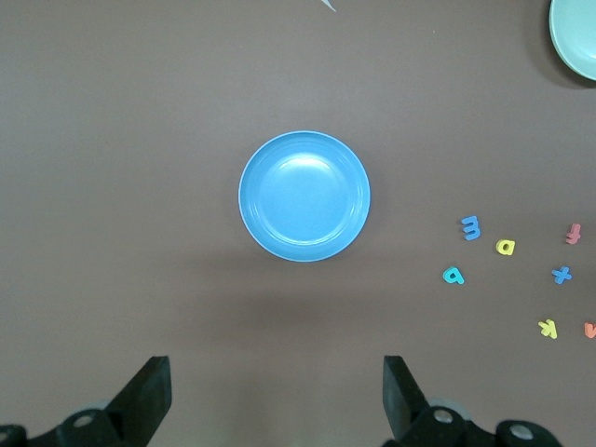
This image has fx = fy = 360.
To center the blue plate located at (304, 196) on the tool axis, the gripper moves 1.6 cm right and 7.6 cm up.
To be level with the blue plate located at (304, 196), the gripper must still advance 40.5 cm.
